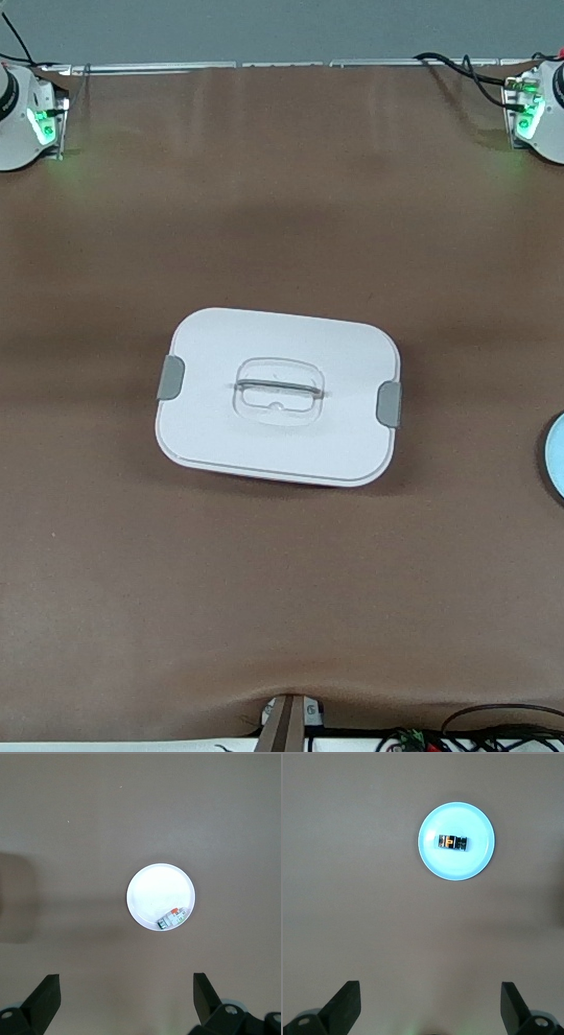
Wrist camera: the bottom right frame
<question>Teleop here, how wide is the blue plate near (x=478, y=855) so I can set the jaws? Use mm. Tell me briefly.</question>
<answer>Around 185 mm, I'd say.</answer>
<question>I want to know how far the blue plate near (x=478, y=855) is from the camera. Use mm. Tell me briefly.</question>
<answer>Approximately 594 mm.</answer>
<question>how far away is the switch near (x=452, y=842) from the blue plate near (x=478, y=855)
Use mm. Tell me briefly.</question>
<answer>Close to 74 mm.</answer>
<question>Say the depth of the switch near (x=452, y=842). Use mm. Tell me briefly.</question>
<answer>About 564 mm from the camera.</answer>
